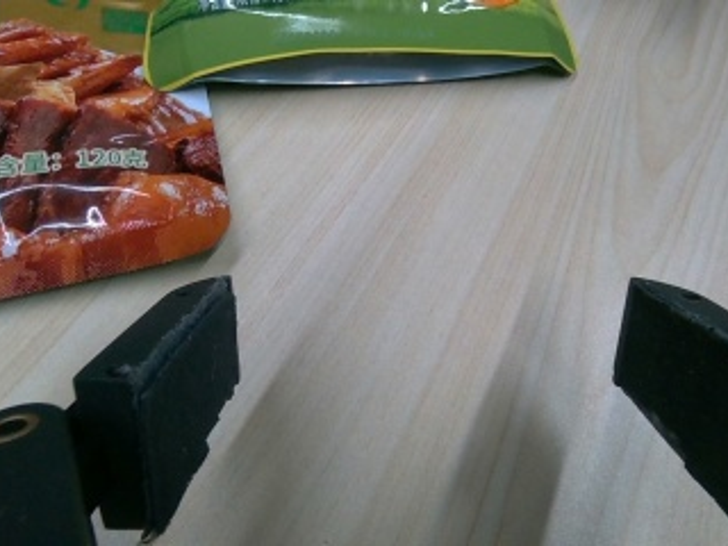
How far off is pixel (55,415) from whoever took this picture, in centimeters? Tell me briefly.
The z-distance from the camera to pixel (55,415) is 6.2 centimeters.

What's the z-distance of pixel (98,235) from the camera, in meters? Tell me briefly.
In this image, the depth of pixel (98,235) is roughly 0.128 meters.

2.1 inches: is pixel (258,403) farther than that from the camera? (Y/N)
Y.

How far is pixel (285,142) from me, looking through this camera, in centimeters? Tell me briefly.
Pixel (285,142) is at a depth of 15.5 centimeters.

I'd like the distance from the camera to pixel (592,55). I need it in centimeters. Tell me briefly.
Measured from the camera, pixel (592,55) is 18.3 centimeters away.

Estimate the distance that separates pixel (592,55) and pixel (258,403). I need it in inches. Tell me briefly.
From pixel (592,55) to pixel (258,403) it is 6.8 inches.

